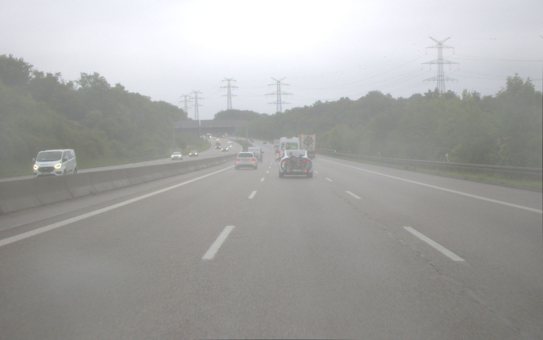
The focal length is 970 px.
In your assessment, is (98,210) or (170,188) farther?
(170,188)

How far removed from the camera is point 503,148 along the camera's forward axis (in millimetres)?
63413

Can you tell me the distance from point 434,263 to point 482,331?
4.99m

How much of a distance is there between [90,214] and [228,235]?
690 cm

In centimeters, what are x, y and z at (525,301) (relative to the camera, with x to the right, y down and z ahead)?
(262, 137, 992)

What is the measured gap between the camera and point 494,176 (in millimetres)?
46798

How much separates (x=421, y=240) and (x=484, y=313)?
713cm

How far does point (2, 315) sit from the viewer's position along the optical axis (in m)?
9.02

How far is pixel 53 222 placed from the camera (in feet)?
67.0

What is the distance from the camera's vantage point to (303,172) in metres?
52.2

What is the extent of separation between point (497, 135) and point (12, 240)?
52.5 m

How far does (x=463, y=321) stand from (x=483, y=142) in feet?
197

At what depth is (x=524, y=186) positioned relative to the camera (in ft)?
130

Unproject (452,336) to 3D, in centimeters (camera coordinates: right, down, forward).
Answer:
(150, 138, 796)

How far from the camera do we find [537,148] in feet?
183

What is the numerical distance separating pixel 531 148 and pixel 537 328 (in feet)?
165

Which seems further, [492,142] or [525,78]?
[492,142]

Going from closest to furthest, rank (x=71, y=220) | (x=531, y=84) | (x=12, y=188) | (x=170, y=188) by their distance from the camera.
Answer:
(x=71, y=220), (x=12, y=188), (x=170, y=188), (x=531, y=84)

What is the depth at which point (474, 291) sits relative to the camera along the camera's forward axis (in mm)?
10687

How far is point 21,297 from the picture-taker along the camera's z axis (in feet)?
33.3

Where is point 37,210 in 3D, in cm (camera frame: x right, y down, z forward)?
(-587, 111, 2450)

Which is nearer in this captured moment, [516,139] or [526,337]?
[526,337]

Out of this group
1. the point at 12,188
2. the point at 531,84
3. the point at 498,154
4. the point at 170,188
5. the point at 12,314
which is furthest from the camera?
the point at 498,154
